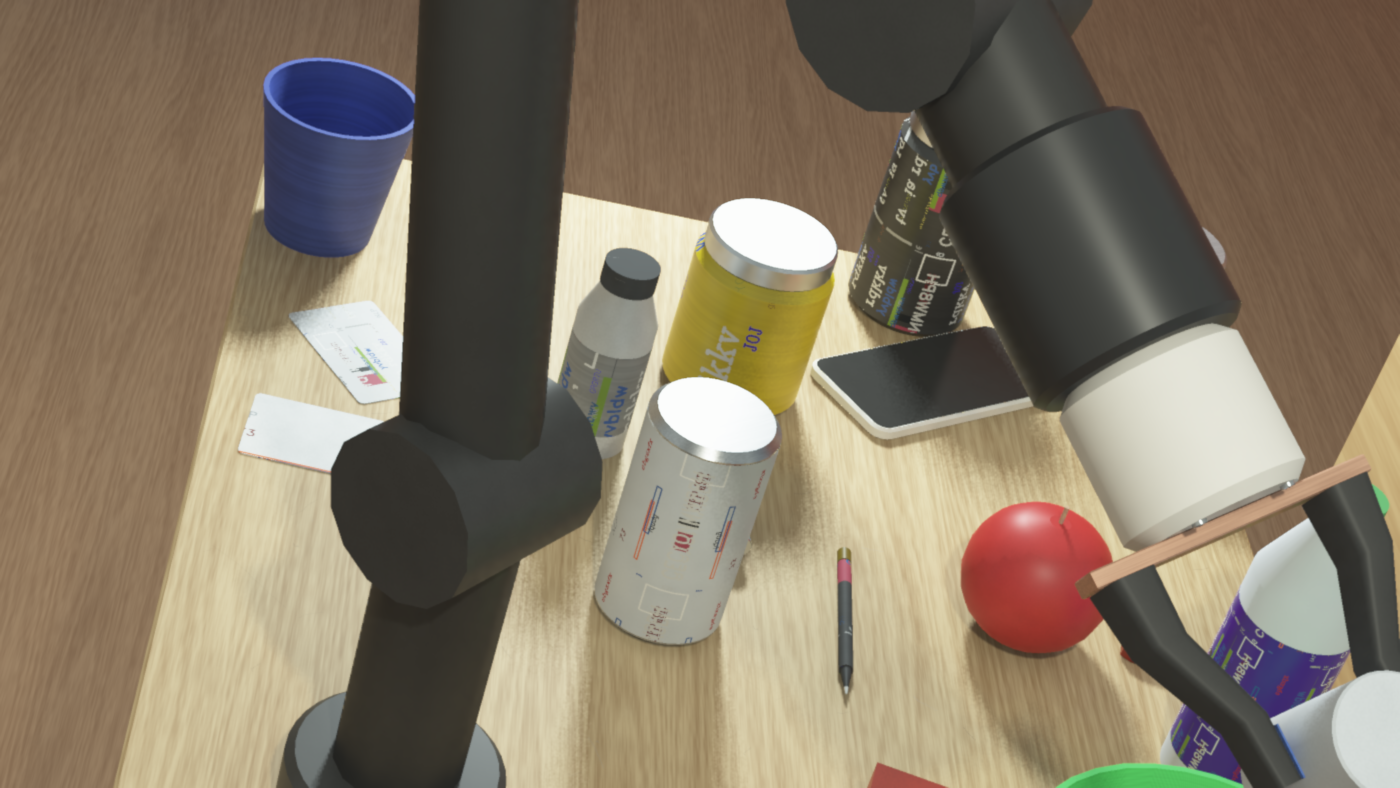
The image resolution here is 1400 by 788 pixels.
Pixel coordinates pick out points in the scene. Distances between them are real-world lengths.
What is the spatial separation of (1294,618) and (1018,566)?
0.149 metres

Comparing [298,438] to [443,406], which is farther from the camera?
[298,438]

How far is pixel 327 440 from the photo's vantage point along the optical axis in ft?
4.192

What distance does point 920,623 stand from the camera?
1.280 m

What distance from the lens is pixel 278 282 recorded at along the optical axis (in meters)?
1.386

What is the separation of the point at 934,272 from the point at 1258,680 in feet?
1.289

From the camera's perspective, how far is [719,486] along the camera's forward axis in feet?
3.783

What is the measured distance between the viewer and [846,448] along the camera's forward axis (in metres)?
1.395

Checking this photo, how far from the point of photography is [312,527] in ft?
3.999

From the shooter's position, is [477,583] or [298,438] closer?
[477,583]

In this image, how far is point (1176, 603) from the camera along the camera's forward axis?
4.440ft

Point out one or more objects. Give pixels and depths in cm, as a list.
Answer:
- pen (845, 616): 125.7 cm
- cup (325, 169): 137.3 cm

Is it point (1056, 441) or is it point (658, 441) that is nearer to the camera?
point (658, 441)

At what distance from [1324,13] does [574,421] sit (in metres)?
3.177

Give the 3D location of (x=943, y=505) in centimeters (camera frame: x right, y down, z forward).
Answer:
(13.6, 6.2, 137.3)

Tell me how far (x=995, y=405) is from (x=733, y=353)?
0.614 feet

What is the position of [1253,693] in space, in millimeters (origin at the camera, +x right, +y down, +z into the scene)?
(265, 143, 1177)

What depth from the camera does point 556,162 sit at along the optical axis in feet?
2.931
